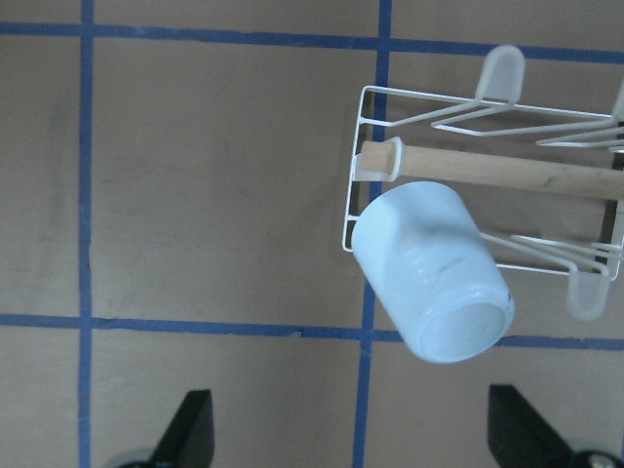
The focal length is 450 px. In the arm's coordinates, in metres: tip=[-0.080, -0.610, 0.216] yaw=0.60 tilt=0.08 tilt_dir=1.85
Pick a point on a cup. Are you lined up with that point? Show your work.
Cup: pixel (421, 253)
Spot straight below the gripper: (324, 295)
Gap right in the picture ≈ 0.047 m
Gap up in the picture ≈ 0.045 m
Picture right, in the arm's axes = (cos(yaw), sin(yaw)) = (cos(0.60), sin(0.60)) = (0.825, 0.565)
Picture up, in the arm's axes = (-sin(yaw), cos(yaw)) = (-0.565, 0.825)
Move = gap right × picture right + gap up × picture up = 0.047 × (0.825, 0.565) + 0.045 × (-0.565, 0.825) = (0.013, 0.064) m
New position = tip + move = (-0.080, -0.610) + (0.013, 0.064) = (-0.067, -0.546) m
Length of the move = √(0.013² + 0.064²) = 0.065 m
Lined up (within 0.02 m)? 0.065 ≥ 0.02, so no
